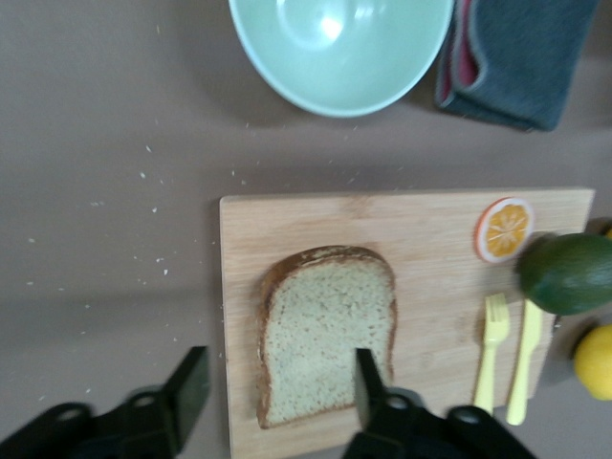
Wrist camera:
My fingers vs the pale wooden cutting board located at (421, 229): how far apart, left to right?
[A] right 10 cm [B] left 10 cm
[A]
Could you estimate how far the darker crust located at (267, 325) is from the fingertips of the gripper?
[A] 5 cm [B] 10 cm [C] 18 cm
[B]
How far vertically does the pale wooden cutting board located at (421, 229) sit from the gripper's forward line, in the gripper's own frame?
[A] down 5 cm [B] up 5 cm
[B]
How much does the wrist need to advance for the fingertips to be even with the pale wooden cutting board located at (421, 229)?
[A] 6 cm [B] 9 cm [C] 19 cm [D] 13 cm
[D]
